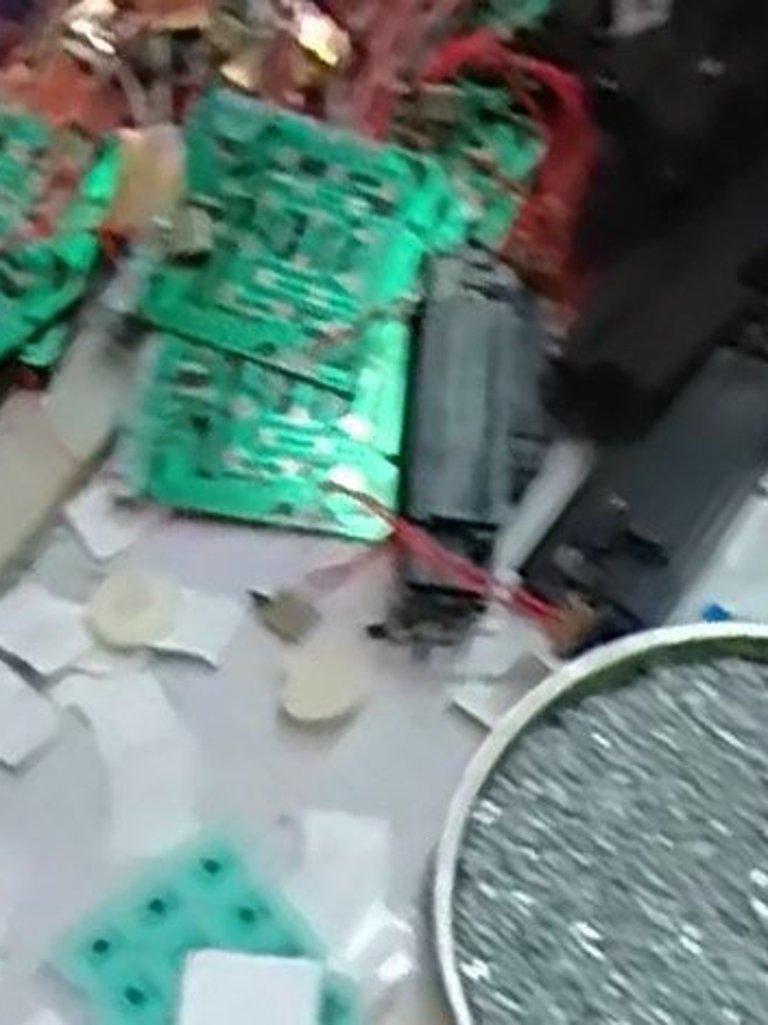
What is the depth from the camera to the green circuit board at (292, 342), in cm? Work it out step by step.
Opposite edges: (338, 129), (234, 520)
Real size across the line of sight ≈ 11.1 cm
Size in pixels = √((338 − 234)² + (520 − 129)²) = 405 px
Focal length ≈ 1560 px
Depth = focal length × real size / size in pixels = 1560 × 11.1 / 405 = 42.8 cm
